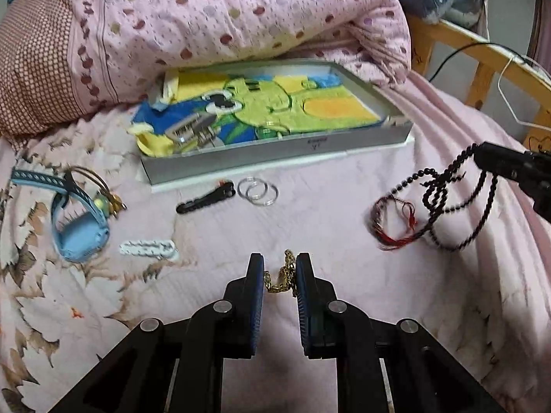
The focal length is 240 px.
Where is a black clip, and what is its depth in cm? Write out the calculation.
Location: (205, 199)
Edges: (176, 211), (234, 186)
Span in pixels = sqrt((234 - 176)^2 + (211 - 186)^2) = 63 px
Physical span: about 5.8 cm
Depth = focal length * physical span / span in pixels = 240 * 5.8 / 63 = 22.1 cm
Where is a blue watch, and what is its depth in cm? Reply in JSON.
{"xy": [77, 223], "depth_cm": 16.0}
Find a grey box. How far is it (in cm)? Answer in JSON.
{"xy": [275, 155], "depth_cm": 24.8}
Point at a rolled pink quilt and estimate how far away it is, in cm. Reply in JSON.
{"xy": [217, 12], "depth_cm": 27.2}
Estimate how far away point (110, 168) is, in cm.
23.3
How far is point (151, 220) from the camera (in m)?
0.191
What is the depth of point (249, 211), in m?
0.208
